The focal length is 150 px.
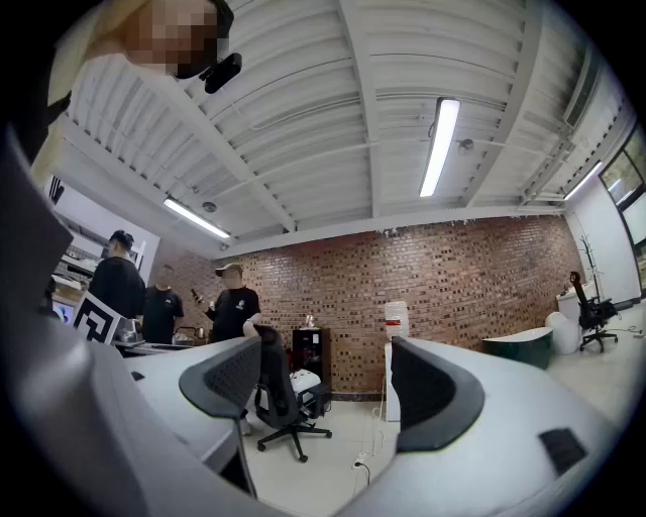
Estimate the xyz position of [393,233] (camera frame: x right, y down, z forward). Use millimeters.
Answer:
(1053, -429, 2245)

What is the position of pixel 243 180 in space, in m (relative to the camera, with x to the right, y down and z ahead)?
(-0.990, -0.977, 1.580)

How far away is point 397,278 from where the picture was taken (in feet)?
6.66

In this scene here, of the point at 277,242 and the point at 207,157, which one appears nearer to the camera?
the point at 207,157

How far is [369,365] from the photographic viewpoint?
5.752ft

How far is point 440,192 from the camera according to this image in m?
2.04

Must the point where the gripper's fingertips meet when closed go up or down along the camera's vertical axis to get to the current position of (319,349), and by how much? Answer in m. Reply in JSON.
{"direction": "down", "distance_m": 0.969}

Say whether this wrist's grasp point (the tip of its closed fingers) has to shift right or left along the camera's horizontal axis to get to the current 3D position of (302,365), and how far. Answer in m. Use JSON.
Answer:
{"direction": "left", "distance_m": 0.272}

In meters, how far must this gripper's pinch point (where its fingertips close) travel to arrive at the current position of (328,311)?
2.14

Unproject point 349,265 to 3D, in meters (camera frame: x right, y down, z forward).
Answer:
(0.362, 0.060, 2.276)

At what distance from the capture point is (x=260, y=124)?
1.13 metres

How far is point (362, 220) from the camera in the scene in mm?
2456

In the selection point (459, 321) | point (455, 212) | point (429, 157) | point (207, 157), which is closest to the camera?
point (429, 157)

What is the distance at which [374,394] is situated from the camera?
158.7 centimetres

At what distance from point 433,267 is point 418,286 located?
37.3 cm

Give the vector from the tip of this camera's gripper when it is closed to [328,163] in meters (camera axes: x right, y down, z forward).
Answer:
(0.040, -1.249, 1.559)

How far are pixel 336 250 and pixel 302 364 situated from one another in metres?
1.67

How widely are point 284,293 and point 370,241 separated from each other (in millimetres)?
1621

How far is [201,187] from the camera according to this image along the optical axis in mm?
1716

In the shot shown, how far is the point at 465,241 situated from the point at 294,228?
2943 mm

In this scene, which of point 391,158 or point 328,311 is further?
point 328,311

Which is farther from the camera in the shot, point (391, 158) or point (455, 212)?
point (455, 212)

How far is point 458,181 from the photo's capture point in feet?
5.79

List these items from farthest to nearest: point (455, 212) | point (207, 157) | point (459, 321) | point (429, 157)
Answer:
1. point (455, 212)
2. point (459, 321)
3. point (207, 157)
4. point (429, 157)

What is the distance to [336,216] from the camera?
8.815ft

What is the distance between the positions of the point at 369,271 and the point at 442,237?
1.28 metres

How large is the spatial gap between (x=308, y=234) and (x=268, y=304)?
1.38 meters
